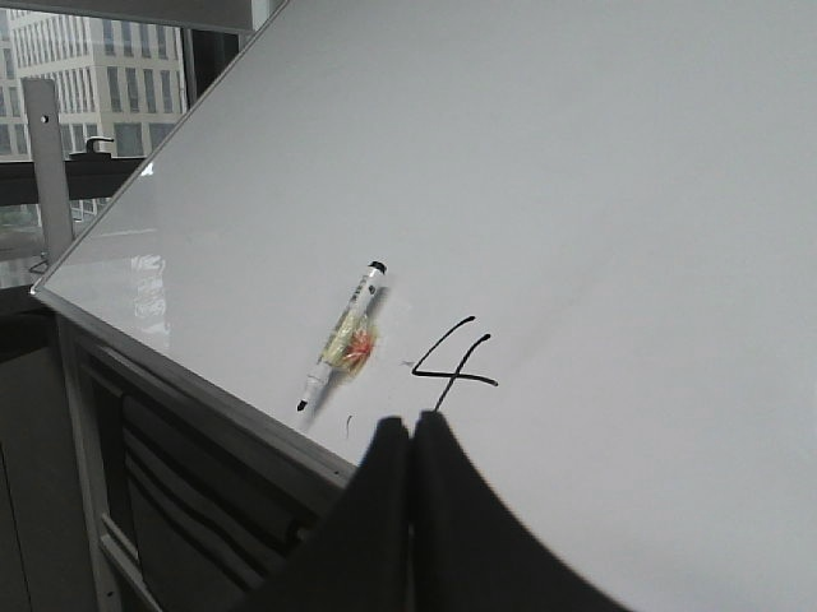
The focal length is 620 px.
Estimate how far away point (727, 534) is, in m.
0.29
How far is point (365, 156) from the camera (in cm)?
63.2
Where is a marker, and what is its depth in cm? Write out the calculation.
Position in the image: (329, 357)
Edges: (301, 410), (381, 264)
Apparent size = sqrt((381 - 301)**2 + (410 - 264)**2) = 166 px
Actual size ~ 12.7 cm
Depth = focal length * actual size / apparent size = 620 * 12.7 / 166 = 47.4 cm
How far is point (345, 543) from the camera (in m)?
0.07
